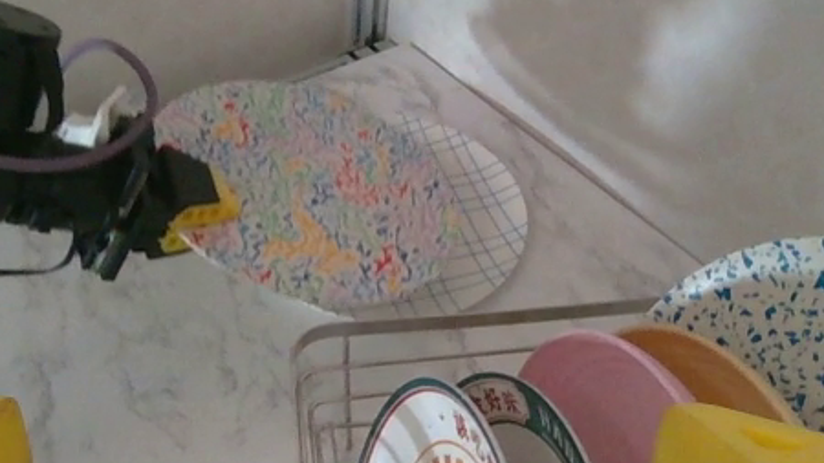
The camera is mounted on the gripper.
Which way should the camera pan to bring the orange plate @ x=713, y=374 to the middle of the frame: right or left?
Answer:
right
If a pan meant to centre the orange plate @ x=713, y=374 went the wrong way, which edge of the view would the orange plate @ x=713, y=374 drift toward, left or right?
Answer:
right
